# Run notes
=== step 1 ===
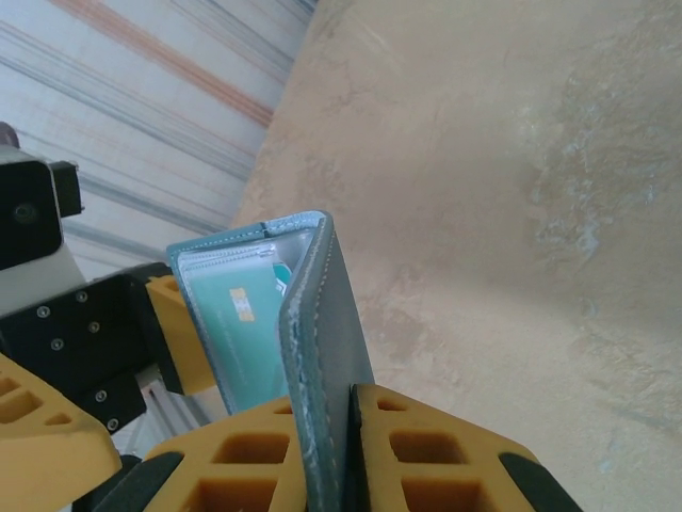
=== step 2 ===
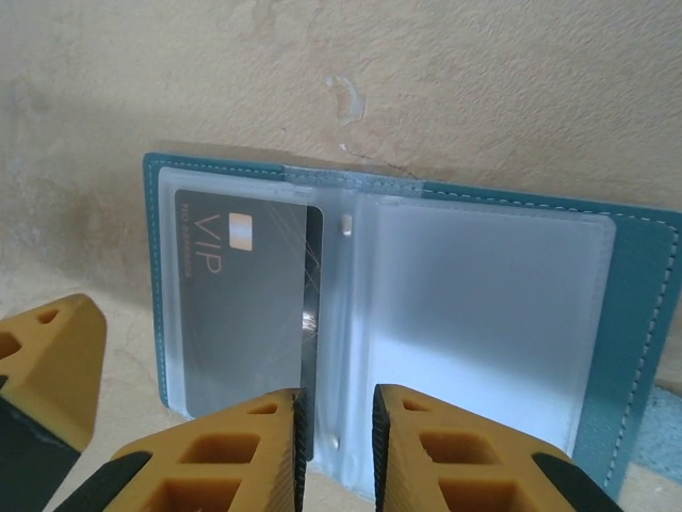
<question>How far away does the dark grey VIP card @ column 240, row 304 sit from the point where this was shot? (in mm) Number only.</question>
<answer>139</answer>
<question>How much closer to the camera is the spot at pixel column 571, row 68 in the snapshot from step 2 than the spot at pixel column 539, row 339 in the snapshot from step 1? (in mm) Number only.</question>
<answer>180</answer>
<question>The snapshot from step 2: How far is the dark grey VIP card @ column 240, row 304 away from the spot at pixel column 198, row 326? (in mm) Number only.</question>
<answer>23</answer>
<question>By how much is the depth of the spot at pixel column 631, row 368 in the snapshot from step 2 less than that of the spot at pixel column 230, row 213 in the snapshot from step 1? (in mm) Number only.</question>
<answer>655</answer>
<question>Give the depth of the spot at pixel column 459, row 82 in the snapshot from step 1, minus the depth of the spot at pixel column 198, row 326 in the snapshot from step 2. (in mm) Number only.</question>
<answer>252</answer>
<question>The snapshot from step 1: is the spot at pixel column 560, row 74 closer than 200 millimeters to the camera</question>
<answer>No</answer>
